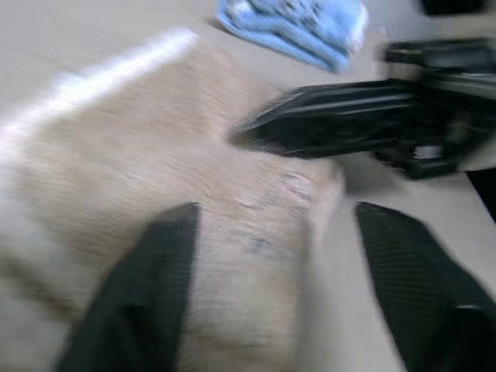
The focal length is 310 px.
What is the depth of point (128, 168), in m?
0.108
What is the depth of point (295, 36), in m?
0.321
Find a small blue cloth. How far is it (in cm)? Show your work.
Pixel: (321, 32)
Edges: (238, 36), (363, 36)
Size in the image = 363 - 238 = 125 px
Real size ≈ 13.3 cm
Distance = focal length × real size / size in the image = 310 × 13.3 / 125 = 33.0 cm
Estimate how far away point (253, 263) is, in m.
0.107
